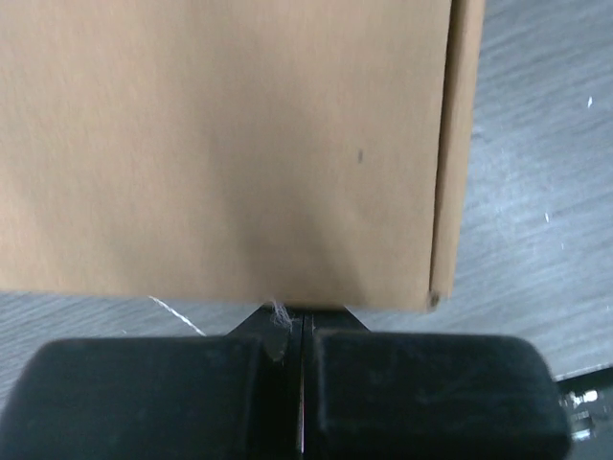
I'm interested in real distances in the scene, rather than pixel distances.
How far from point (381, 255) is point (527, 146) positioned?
8.6cm

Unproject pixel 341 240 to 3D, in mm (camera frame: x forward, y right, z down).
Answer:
(98, 9, 2)

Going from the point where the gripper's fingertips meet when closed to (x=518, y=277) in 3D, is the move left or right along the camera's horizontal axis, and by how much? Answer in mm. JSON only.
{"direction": "right", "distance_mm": 88}

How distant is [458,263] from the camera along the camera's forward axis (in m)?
0.15

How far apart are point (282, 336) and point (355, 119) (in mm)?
52

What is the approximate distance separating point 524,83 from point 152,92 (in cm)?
12.8

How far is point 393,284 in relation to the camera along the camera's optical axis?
10.1 cm

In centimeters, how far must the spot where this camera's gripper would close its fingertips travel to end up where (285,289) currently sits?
4.6

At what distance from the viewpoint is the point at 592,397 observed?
15.9cm

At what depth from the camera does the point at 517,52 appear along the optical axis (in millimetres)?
135

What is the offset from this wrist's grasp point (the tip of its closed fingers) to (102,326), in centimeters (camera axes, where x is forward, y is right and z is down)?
(1.9, -9.0, 2.6)

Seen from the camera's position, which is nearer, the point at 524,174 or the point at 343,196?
the point at 343,196

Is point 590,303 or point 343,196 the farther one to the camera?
point 590,303

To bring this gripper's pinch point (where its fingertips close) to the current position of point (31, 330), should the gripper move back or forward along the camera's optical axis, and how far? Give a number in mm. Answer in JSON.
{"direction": "forward", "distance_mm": 21}

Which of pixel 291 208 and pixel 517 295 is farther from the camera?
pixel 517 295

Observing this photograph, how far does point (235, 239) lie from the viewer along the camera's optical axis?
0.10m

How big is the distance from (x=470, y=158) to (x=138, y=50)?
118 millimetres

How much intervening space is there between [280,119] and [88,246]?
66 millimetres

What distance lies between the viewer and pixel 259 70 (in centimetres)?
8.5

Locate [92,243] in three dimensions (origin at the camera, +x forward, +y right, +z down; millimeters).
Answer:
(105, -61, 3)

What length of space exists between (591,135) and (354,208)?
0.11m

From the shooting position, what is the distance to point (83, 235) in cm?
10.5

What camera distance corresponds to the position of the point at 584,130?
0.14m

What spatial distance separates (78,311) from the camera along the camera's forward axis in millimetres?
168

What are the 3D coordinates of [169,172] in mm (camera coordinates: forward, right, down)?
(95, -35, -15)
